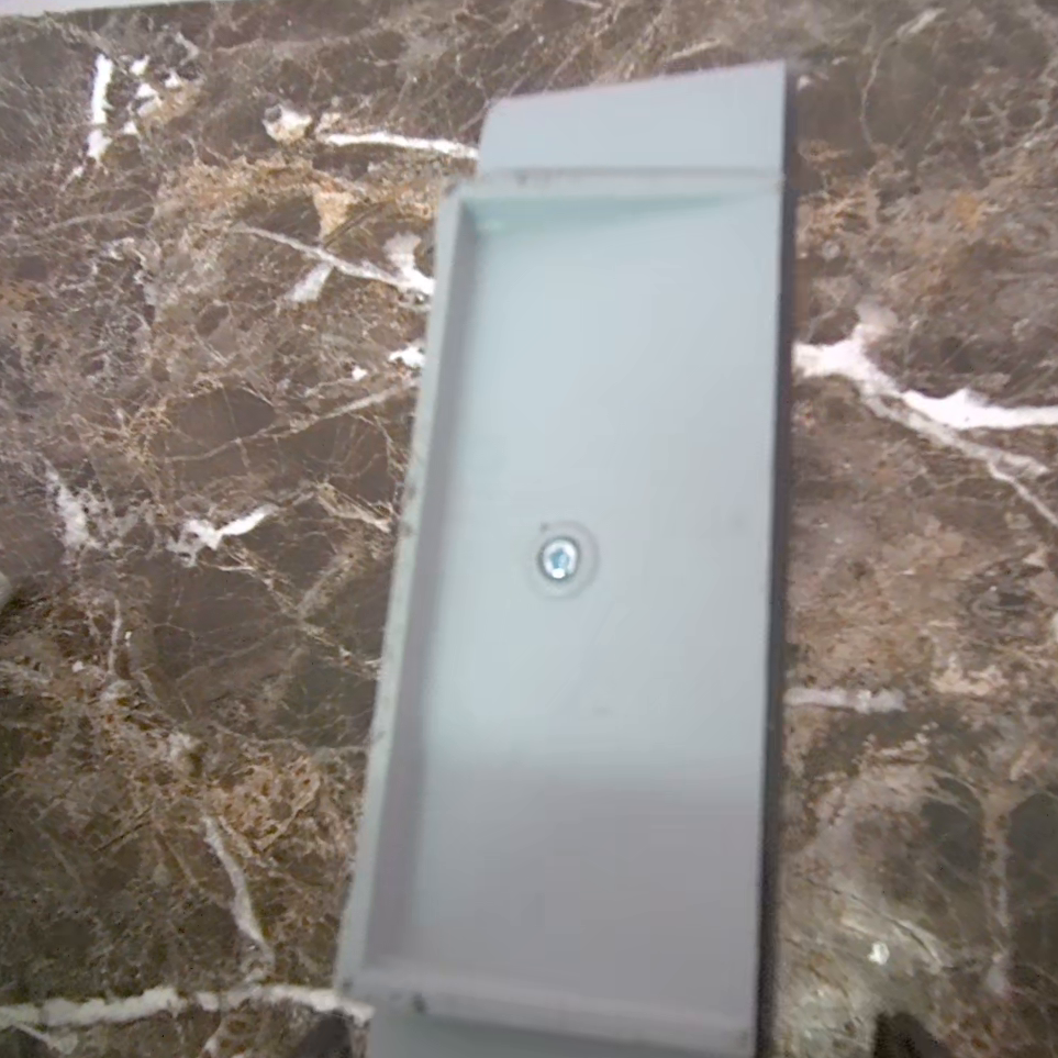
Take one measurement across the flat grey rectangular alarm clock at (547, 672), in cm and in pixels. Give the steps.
Physical size: about 4.2 cm
Edge pixels: (382, 666), (780, 681)
Apparent size = sqrt((780 - 382)^2 + (681 - 666)^2) = 398 px
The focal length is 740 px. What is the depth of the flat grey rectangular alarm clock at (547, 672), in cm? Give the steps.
Depth = focal length * physical size / apparent size = 740 * 4.2 / 398 = 7.8 cm
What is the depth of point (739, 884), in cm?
7.0
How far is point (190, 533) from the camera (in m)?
0.208
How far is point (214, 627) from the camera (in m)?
0.201
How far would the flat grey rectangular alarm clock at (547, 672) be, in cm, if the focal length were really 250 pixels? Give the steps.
Depth = focal length * physical size / apparent size = 250 * 4.2 / 398 = 2.6 cm
